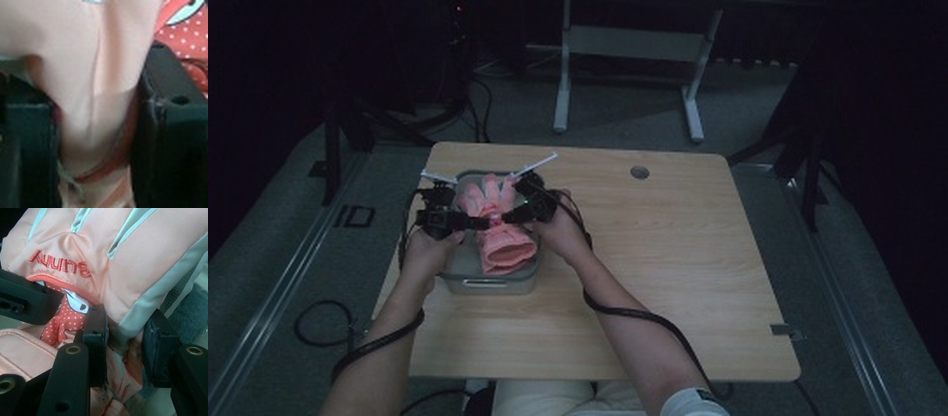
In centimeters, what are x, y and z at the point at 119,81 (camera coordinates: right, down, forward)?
(0.3, -0.4, 8.4)

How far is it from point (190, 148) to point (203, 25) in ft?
0.131

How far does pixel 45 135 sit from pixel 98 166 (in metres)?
0.018

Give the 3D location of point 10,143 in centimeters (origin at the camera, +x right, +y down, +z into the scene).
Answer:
(-1.5, 0.6, 7.1)

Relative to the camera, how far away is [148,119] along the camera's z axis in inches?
3.18

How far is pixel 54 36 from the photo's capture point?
0.073m

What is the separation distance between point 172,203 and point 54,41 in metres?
0.038

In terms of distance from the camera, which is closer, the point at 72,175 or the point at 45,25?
the point at 45,25

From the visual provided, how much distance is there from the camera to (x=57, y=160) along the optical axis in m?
0.084

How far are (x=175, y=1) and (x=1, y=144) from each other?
5.1cm

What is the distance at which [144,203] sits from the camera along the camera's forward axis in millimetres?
88

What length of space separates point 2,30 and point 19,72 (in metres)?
0.014

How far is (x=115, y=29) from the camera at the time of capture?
0.080 m

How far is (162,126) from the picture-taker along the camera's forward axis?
78mm

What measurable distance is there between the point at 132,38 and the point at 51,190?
0.032 meters

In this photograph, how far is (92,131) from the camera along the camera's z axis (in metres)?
0.087

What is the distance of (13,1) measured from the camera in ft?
0.222

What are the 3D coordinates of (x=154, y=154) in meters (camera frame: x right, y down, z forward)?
(0.009, 0.009, 0.080)

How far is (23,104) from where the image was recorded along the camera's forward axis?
7.7 centimetres
